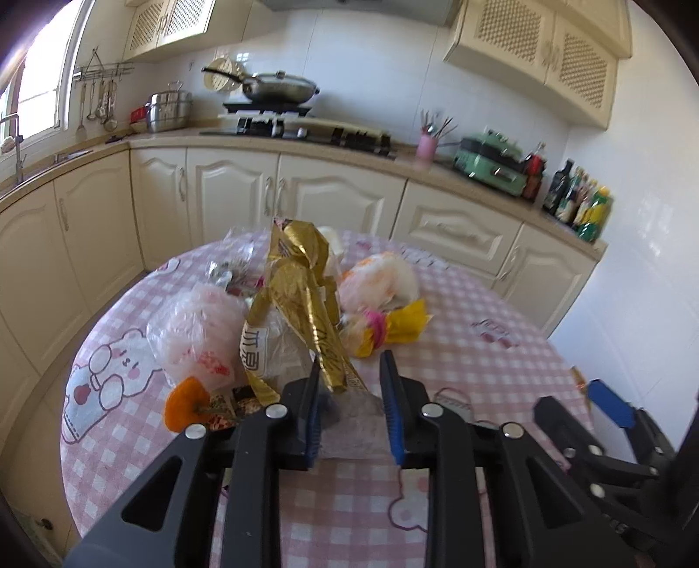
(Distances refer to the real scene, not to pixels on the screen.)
- distance the spot at pixel [224, 146] to the spot at pixel [404, 397]: 968 mm
- the spot at pixel [295, 447] camera depth: 67 mm
- farther from viewpoint the spot at pixel [404, 397] vs the spot at pixel [358, 185]: the spot at pixel [358, 185]
- the spot at pixel [293, 453] camera range: 65 mm
- measured distance the spot at pixel [293, 453] to the spot at pixel [378, 189]: 801 mm
- the spot at pixel [378, 189] distance from viewpoint: 775 mm
- the spot at pixel [224, 146] rearward offset from the spot at pixel [427, 433]: 679 mm
